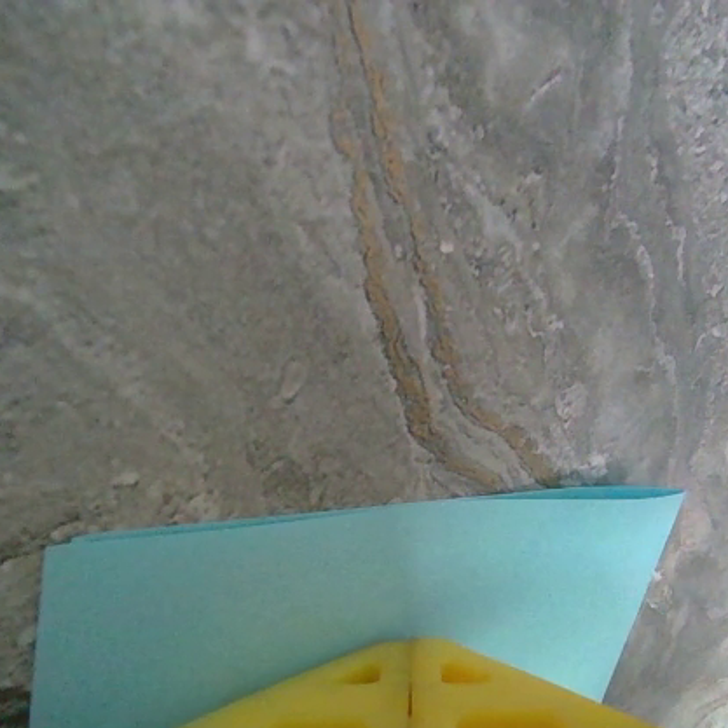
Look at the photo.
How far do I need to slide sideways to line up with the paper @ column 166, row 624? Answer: left by 2.3 centimeters
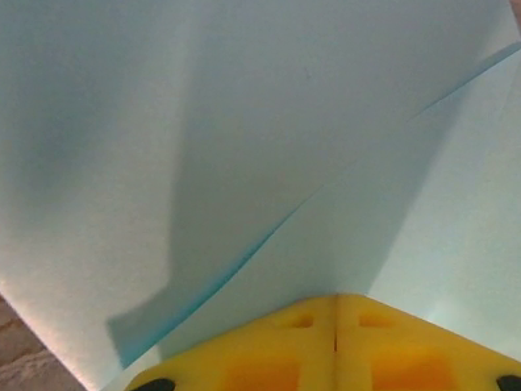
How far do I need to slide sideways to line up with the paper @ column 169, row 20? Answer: left by 2.1 centimeters
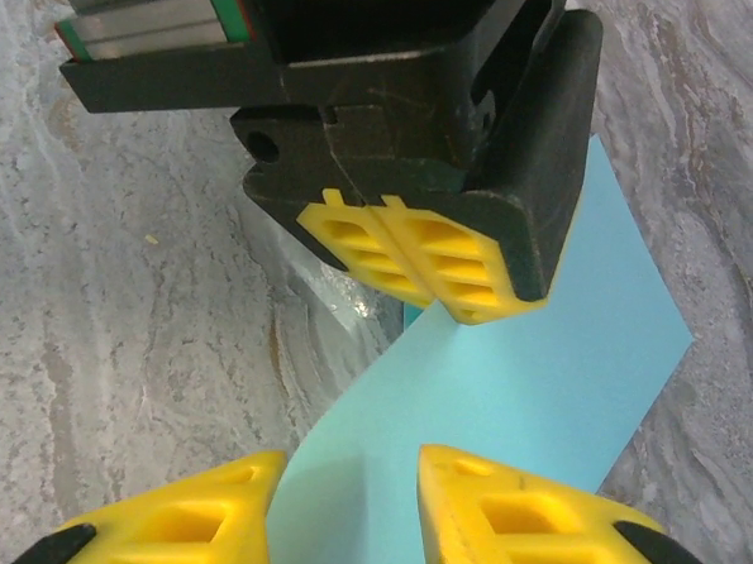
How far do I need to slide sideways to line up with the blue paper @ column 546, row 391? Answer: right by 6.2 centimeters
